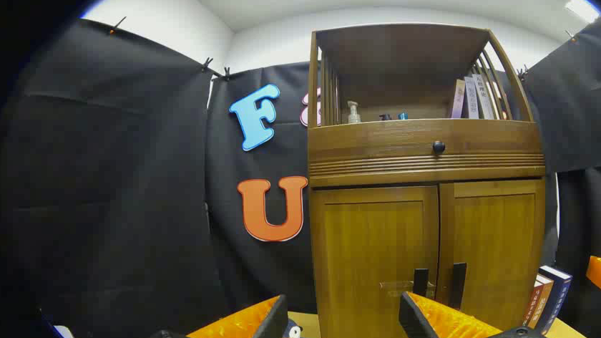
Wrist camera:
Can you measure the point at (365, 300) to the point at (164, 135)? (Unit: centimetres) 91.1 centimetres
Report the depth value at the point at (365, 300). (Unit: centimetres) 40.3 centimetres
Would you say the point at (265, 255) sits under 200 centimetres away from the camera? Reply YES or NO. YES
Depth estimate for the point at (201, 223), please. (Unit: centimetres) 85.8 centimetres
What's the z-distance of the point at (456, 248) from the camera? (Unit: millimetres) 347 millimetres
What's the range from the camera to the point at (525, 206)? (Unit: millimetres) 297 millimetres
